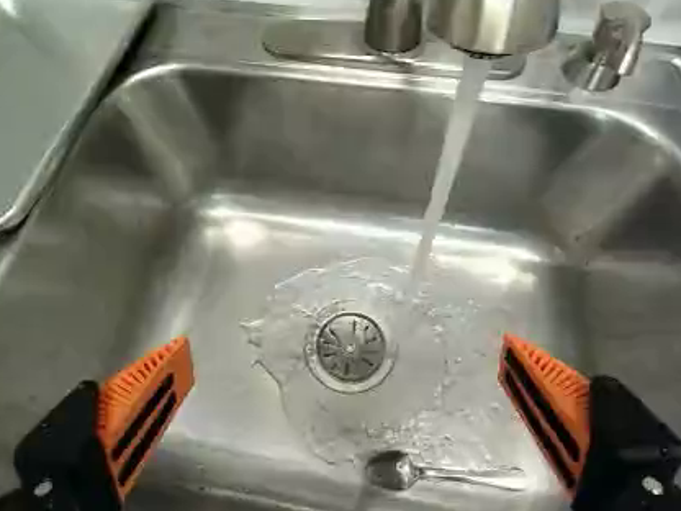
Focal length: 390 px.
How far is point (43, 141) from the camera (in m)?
0.345
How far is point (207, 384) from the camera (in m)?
0.459
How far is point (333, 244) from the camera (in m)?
0.513
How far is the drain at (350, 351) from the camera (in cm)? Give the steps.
Physical size ≈ 8.3 cm
Edge pixels: (350, 313), (350, 384)
Size in the image = 384 − 313 = 71 px
Depth = focal length × physical size ÷ size in the image = 390 × 8.3 ÷ 71 = 45.6 cm
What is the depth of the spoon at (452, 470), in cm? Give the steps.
Physical size ≈ 16.3 cm
Edge pixels: (365, 470), (521, 470)
Size in the image = 521 − 365 = 156 px
Depth = focal length × physical size ÷ size in the image = 390 × 16.3 ÷ 156 = 40.8 cm
